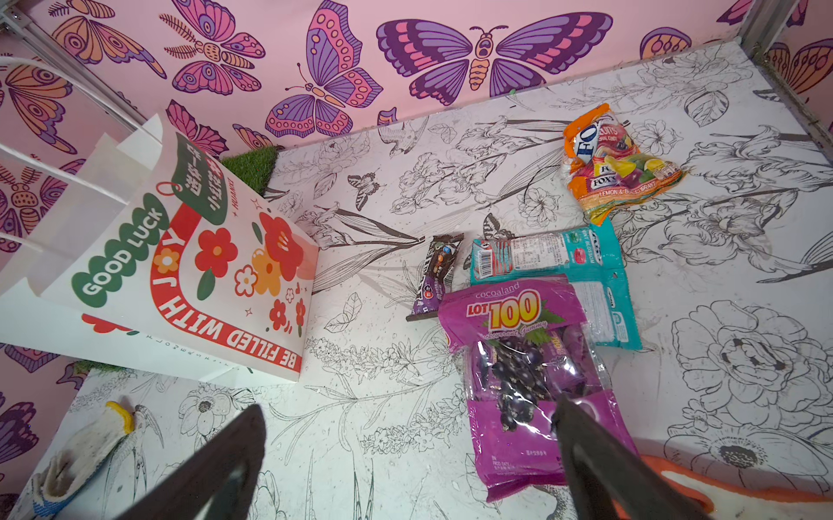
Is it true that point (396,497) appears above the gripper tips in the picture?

No.

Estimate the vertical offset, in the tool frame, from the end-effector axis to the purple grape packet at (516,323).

Down by 8.2 centimetres.

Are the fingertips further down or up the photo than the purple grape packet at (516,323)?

Down.

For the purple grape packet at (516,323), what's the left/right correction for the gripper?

Right by 9.5 centimetres.

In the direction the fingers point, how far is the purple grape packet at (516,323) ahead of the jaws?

14.8 centimetres.

